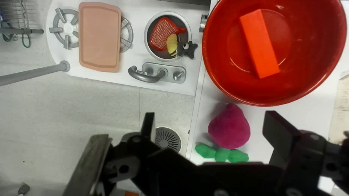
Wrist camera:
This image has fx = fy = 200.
**Question:** What would you say the width of the orange block at (260, 43) is (millimeters)?
**Answer:** approx. 29 millimeters

**Question:** Longest side of the orange block at (260, 43) — how long (millimeters)?
**Answer:** approx. 89 millimeters

**Question:** checking depth order, the pink tray at (99, 36) or the faucet at (148, 77) nearer the camera?
**Answer:** the faucet

**Question:** At what distance from the camera does the wide orange bowl at (300, 87) appear (millimeters)?
**Answer:** approx. 259 millimeters

**Question:** camera to the toy sink at (167, 55) distance pls
Measure in millimeters.
**Answer:** approx. 703 millimeters

**Question:** Could you estimate how far the purple toy at (229, 126) is from the camera (millimeters)?
**Answer:** approx. 291 millimeters

